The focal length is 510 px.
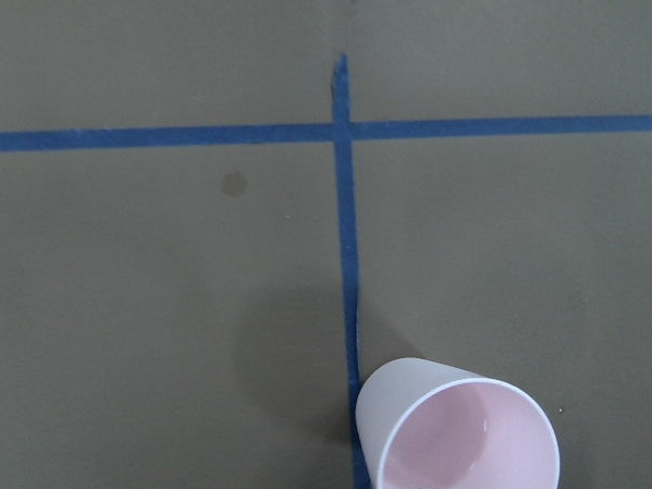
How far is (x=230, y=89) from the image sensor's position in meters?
0.27

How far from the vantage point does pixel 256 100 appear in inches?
10.67

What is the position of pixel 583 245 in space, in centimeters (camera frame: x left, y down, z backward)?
(-15.4, 0.1, -30.2)

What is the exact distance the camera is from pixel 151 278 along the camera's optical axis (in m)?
0.26

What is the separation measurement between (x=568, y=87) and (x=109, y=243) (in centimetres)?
27.4

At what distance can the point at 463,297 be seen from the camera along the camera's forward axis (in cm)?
28.9

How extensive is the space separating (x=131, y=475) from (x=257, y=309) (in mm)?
106

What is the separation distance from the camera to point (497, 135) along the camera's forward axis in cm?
29.4

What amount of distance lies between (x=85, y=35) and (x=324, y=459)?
254mm

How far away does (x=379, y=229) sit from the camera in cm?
28.1

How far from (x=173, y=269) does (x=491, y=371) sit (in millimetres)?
187

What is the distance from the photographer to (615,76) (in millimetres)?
307

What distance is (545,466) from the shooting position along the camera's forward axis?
8.53 inches

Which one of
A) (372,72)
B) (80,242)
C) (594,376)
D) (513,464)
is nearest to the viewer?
(513,464)

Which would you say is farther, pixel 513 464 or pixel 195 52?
pixel 195 52

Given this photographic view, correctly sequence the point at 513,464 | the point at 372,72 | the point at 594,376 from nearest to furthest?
the point at 513,464 < the point at 372,72 < the point at 594,376

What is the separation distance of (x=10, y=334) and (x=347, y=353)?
0.562ft

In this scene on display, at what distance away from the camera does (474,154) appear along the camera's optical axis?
291 mm

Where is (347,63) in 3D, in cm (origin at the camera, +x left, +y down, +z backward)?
(-1.2, -9.9, -28.0)

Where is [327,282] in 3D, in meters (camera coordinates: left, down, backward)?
(-0.001, 0.021, -0.276)

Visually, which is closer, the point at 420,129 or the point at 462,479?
the point at 462,479

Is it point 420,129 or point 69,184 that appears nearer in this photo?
point 69,184

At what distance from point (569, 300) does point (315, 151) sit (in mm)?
174
